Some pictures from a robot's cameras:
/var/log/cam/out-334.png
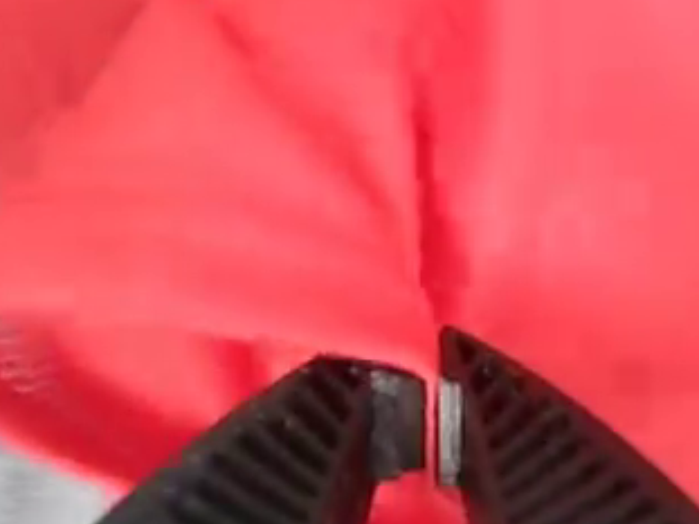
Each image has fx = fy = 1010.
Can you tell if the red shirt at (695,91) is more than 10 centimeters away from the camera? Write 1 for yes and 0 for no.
1

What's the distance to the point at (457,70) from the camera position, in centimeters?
14.6 centimeters.

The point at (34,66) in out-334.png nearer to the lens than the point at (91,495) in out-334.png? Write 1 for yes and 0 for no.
1

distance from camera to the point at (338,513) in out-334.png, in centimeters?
10.5 centimeters.

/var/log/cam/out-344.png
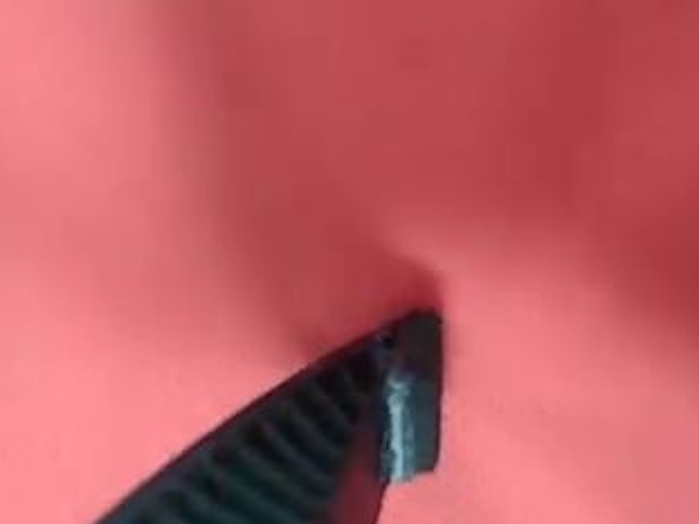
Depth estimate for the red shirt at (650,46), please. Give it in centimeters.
10.4 centimeters.

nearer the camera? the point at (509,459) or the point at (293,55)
The point at (293,55).

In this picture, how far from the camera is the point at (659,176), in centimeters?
11.1 centimeters.

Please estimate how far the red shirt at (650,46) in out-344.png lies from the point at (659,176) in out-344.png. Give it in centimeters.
1.5 centimeters.

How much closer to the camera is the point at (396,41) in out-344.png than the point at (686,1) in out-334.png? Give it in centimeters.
3.5 centimeters.

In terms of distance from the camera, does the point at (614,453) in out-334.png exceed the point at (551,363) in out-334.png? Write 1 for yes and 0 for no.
0

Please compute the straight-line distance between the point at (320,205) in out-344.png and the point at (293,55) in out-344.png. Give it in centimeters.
1.9 centimeters.

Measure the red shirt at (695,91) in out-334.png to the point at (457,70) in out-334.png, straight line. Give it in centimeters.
3.9 centimeters.

